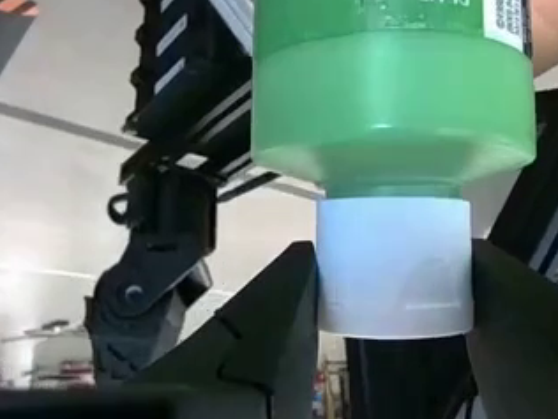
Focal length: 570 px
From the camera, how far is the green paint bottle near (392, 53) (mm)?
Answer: 77
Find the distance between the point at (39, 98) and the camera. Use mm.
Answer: 2045
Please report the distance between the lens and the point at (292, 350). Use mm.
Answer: 76
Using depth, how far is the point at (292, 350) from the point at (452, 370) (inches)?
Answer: 6.0
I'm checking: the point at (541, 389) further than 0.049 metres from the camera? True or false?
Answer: true
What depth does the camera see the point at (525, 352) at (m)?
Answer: 0.074
